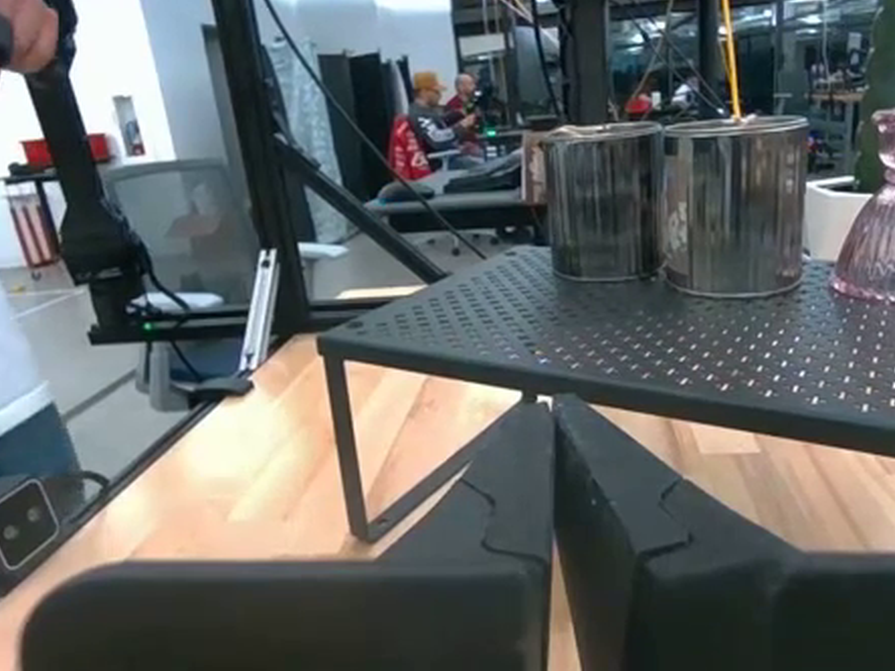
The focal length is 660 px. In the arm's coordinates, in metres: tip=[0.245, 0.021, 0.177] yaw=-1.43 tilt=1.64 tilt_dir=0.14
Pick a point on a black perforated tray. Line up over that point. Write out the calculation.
Black perforated tray: pixel (815, 366)
Spot straight below the gripper: below the picture
Error right in the picture ≈ 0.116 m
Error up in the picture ≈ 0.148 m
Picture right, in the arm's axes = (cos(yaw), sin(yaw)) = (cos(-1.43), sin(-1.43)) = (0.140, -0.990)
Picture up, in the arm's axes = (-sin(yaw), cos(yaw)) = (0.990, 0.140)
Move = error right × picture right + error up × picture up = 0.116 × (0.140, -0.990) + 0.148 × (0.990, 0.140) = (0.163, -0.094) m
New position = tip + move = (0.245, 0.021) + (0.163, -0.094) = (0.408, -0.073) m
Length of the move = √(0.163² + (-0.094)²) = 0.188 m
Already lined up (within 0.02 m)? 0.188 ≥ 0.02, so no
